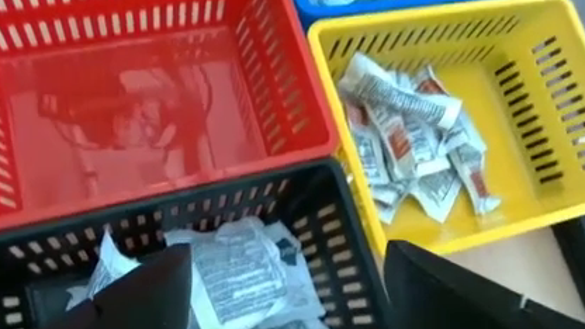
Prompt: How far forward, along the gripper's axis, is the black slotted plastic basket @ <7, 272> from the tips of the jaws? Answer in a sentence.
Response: Moving straight along its axis, the tool tip reaches the level of the black slotted plastic basket @ <7, 272> after 6.3 cm.

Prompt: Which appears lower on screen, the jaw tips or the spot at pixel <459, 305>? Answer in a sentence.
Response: The spot at pixel <459, 305> is lower in the picture.

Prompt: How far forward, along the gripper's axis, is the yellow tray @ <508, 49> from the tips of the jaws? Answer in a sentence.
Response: Moving straight along its axis, the tool tip reaches the level of the yellow tray @ <508, 49> after 18.1 cm.

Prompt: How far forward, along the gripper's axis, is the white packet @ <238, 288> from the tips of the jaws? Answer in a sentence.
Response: Moving straight along its axis, the tool tip reaches the level of the white packet @ <238, 288> after 6.6 cm.

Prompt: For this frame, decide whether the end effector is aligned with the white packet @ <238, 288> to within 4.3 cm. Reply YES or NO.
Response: NO

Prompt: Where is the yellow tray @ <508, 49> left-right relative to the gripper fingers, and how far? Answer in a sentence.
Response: The left/right displacement of the yellow tray @ <508, 49> relative to the tool tip is 14.5 cm right.

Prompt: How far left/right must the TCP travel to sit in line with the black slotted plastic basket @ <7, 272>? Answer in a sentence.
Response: Compared with the fingertips, the black slotted plastic basket @ <7, 272> sits off to the side by 10.5 cm left.

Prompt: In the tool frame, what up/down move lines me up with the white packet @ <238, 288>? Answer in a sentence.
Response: The gripper's vertical error to the white packet @ <238, 288>, expressed in its own frame, is 5.2 cm down.

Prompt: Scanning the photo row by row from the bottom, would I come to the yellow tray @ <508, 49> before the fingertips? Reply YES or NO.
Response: NO.

